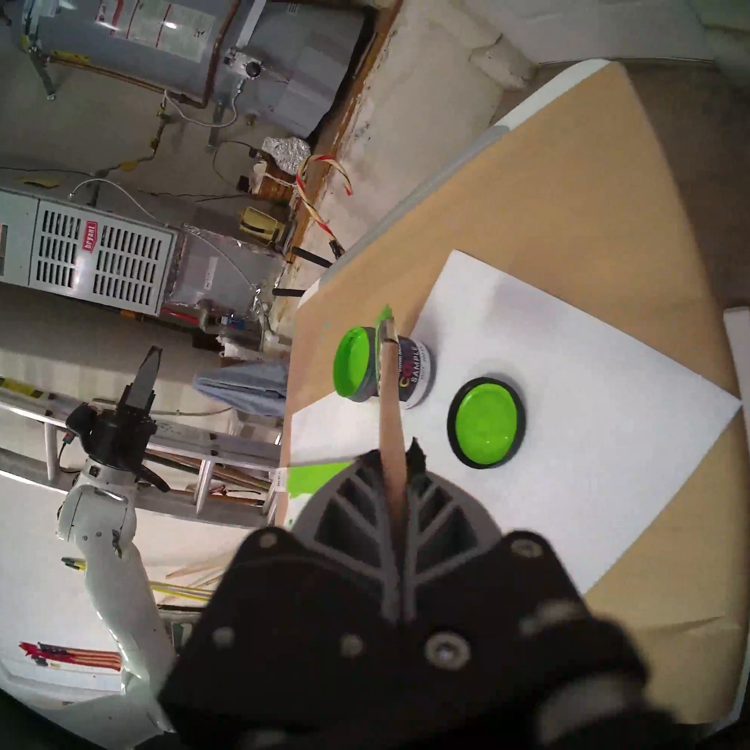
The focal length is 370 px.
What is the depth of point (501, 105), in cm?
149.9
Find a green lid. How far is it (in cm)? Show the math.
Pixel: (487, 415)
Edge pixels: (486, 381), (486, 465)
Apparent size = 465 - 381 = 84 px
Real size ≈ 6.7 cm
Depth = focal length * real size / apparent size = 370 * 6.7 / 84 = 29.5 cm
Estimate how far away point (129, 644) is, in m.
0.429
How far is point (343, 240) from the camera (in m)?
1.560
